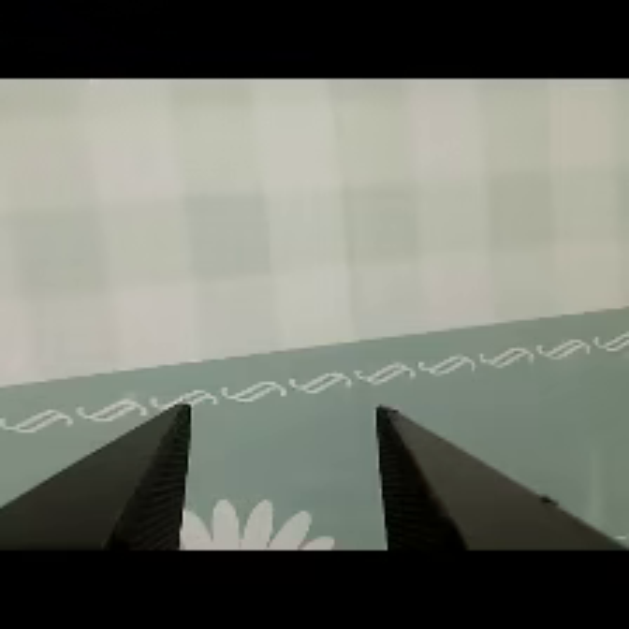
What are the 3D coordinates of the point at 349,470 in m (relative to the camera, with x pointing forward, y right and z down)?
(0.346, 0.029, 0.074)

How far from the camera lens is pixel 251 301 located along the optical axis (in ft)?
1.064

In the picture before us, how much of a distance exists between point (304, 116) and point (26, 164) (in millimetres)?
127

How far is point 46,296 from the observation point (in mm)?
303

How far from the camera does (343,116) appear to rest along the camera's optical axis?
322 millimetres

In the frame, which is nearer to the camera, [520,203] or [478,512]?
[478,512]

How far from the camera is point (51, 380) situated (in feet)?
1.015

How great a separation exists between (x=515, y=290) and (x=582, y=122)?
9.4 centimetres

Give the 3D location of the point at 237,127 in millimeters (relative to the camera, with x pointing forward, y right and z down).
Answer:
(312, -26, -91)

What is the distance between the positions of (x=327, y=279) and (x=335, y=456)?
0.090 meters

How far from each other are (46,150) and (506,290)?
235mm

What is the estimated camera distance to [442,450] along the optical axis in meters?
0.097

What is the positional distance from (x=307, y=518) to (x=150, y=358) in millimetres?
114

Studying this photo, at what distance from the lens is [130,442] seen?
9.8cm

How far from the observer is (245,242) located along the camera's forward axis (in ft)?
1.049

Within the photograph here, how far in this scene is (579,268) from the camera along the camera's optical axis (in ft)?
1.185

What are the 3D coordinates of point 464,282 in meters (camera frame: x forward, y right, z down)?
(0.347, 0.088, -0.022)

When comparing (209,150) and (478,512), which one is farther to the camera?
(209,150)

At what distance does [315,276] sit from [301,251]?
0.047 ft

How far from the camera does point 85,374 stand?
0.312 m
